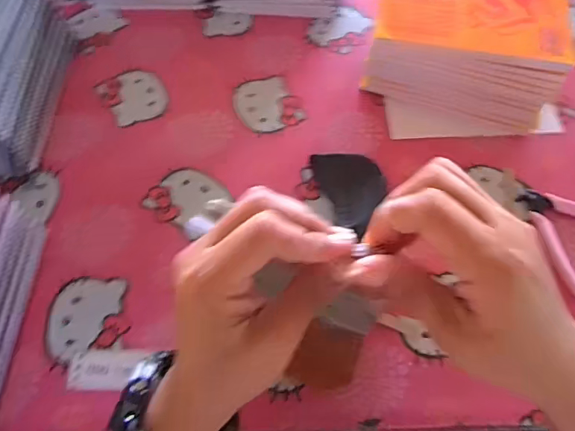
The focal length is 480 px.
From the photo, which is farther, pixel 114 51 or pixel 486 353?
pixel 114 51

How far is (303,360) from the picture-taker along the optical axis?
16.92 inches

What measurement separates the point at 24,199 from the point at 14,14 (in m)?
0.181

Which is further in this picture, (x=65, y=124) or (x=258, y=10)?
(x=258, y=10)

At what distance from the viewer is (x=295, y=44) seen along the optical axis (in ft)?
1.941

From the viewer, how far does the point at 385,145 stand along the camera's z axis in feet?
1.730

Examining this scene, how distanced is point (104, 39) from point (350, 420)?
20.20 inches

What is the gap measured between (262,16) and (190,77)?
0.137 metres

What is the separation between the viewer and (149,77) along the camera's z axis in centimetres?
57.3

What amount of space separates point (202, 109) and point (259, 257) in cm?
38.4

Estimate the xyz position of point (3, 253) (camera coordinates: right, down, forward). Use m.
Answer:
(-0.240, 0.032, 0.418)

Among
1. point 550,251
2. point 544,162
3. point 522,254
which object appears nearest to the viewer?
point 522,254

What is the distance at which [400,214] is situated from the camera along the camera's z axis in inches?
7.91

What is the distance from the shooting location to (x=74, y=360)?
1.429 feet

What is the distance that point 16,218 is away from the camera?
433 mm

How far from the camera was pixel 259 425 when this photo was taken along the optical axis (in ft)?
1.366

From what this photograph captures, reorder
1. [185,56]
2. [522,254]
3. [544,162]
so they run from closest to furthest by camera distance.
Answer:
[522,254], [544,162], [185,56]

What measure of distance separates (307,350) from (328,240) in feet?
0.806

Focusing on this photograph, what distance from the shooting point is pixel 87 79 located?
56.2 centimetres

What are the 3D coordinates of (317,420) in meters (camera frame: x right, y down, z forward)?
(0.026, 0.176, 0.419)

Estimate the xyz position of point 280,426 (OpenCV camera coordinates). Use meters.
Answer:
(-0.005, 0.179, 0.415)

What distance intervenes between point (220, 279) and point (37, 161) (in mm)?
401

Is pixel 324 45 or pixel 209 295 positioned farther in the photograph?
pixel 324 45
